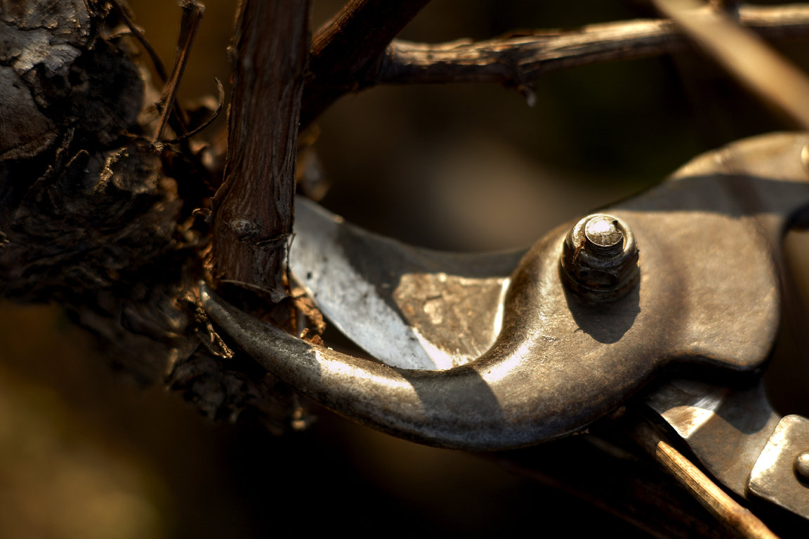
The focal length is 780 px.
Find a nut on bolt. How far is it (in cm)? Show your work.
Position in the image: (600, 259)
Edge pixels: (599, 213), (601, 300)
Apparent size = sqrt((601 - 599)^2 + (300 - 213)^2) = 87 px
Real size ≈ 1.3 cm
Depth = focal length * real size / apparent size = 780 * 1.3 / 87 = 11.7 cm
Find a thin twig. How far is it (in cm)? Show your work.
Position in the image: (208, 121)
Edge pixels: (168, 144), (224, 87)
Apparent size = sqrt((224 - 168)^2 + (144 - 87)^2) = 80 px
Real size ≈ 1.2 cm
Depth = focal length * real size / apparent size = 780 * 1.2 / 80 = 11.7 cm
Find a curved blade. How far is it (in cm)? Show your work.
Position in the image: (399, 291)
Edge pixels: (291, 250), (498, 328)
Apparent size = sqrt((498 - 291)^2 + (328 - 250)^2) = 221 px
Real size ≈ 3.9 cm
Depth = focal length * real size / apparent size = 780 * 3.9 / 221 = 13.8 cm
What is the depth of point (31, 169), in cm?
11.7
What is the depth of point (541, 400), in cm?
11.4
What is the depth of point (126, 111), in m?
0.13
